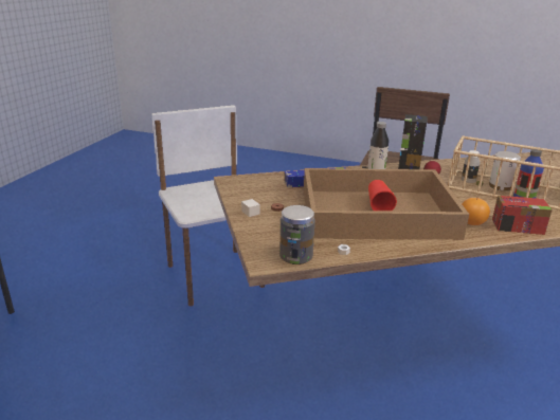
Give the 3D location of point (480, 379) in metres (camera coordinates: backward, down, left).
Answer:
(-2.083, 0.695, -0.821)

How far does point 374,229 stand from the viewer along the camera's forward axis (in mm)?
1304

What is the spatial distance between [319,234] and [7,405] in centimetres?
144.3

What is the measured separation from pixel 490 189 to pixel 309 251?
29.62 inches

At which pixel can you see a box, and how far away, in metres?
(412, 142), 1.636 metres

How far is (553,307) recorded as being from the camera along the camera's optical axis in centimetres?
253.0

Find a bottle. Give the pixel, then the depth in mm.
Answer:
[527, 176], 1509 mm

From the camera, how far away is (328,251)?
125.8cm

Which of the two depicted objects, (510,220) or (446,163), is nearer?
(510,220)

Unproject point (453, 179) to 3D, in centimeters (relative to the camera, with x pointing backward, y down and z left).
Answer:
(-167.0, -10.1, -56.9)

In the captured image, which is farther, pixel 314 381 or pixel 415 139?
pixel 314 381

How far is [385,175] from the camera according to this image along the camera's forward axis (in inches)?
61.01

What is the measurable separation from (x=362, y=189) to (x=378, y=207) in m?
0.126

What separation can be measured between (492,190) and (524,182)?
0.356 feet

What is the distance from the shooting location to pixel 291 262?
46.99 inches

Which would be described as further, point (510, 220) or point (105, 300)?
point (105, 300)

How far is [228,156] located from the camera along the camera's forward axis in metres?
2.676

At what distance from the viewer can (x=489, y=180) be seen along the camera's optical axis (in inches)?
64.68

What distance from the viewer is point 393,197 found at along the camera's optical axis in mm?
1439
